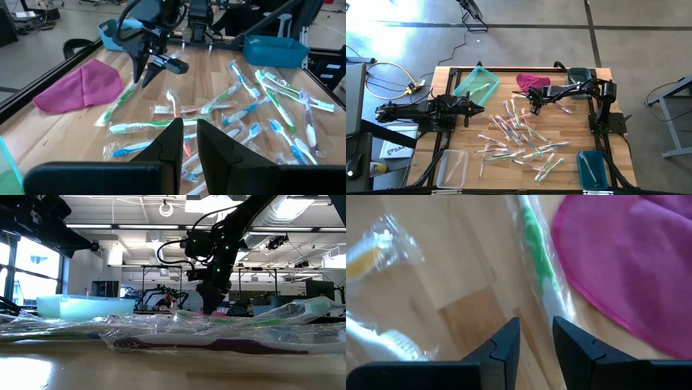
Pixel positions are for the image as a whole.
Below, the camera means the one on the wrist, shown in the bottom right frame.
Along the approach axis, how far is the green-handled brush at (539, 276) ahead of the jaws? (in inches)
0.9 in
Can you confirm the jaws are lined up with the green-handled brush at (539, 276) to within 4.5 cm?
yes
